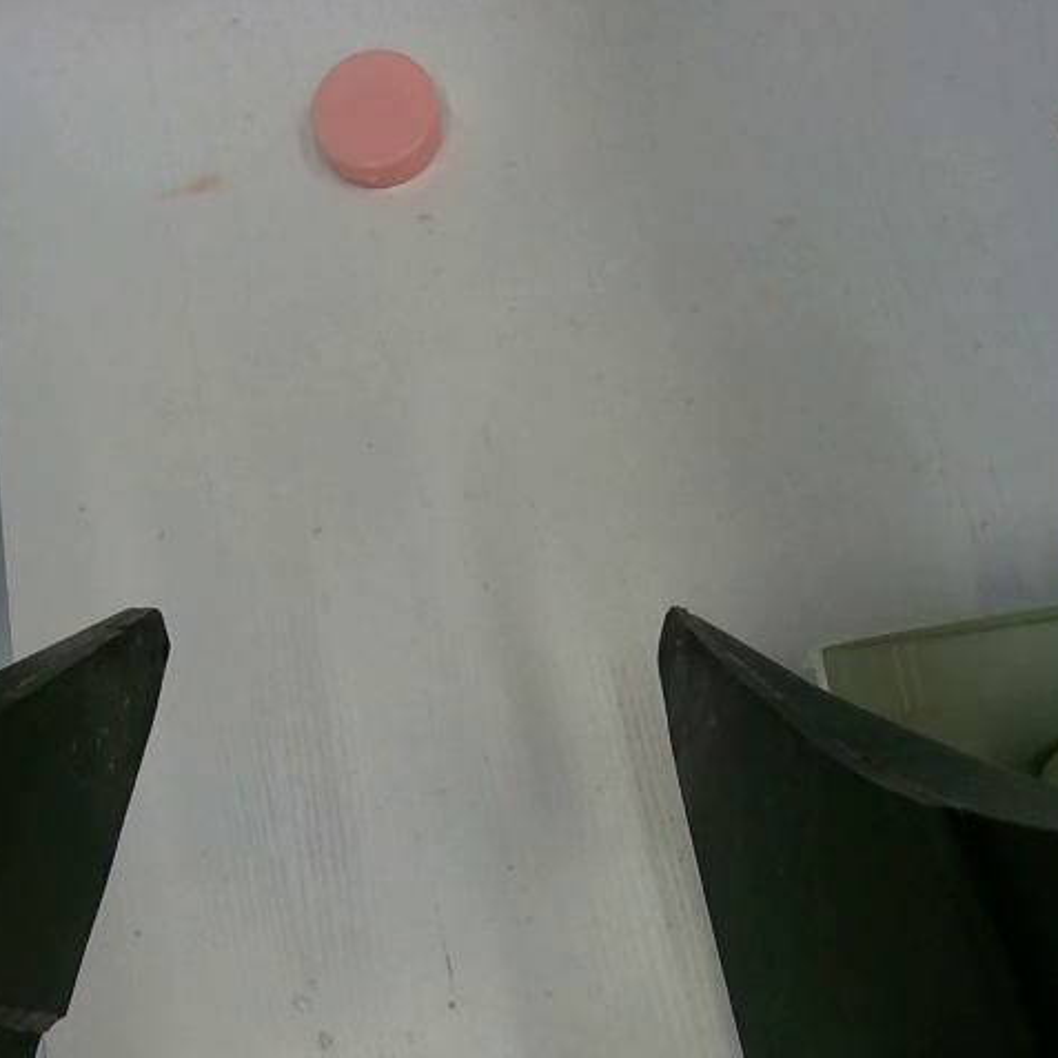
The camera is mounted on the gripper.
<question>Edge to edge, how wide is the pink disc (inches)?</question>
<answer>2.1 inches</answer>
